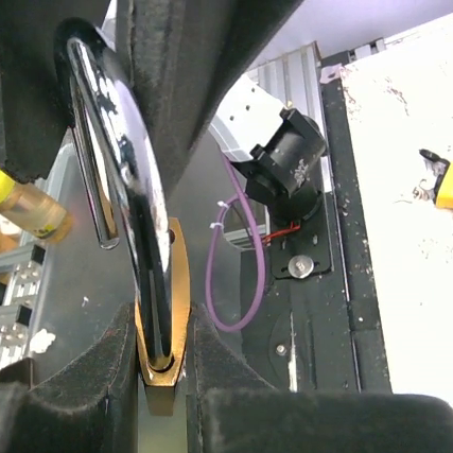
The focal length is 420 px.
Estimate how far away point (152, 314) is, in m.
0.096
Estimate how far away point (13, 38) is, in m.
0.068
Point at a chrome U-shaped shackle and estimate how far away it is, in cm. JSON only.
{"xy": [92, 82], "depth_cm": 6.6}
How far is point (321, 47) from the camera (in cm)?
64.8
